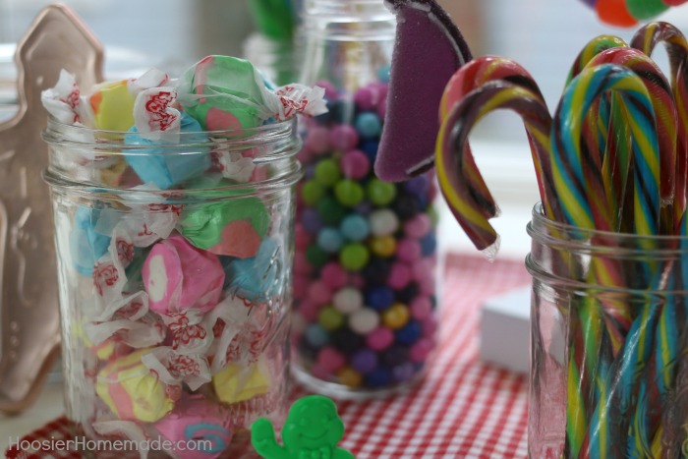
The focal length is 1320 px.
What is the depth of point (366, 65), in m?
0.567
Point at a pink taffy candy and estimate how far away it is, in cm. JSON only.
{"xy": [182, 277], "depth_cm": 45.7}
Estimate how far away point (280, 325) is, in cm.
50.2
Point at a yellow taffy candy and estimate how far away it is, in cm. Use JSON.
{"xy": [133, 389], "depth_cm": 46.7}
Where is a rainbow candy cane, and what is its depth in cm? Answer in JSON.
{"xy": [469, 84], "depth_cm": 41.7}
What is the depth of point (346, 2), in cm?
56.3
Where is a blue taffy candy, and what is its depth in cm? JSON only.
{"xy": [167, 162], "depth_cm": 45.7}
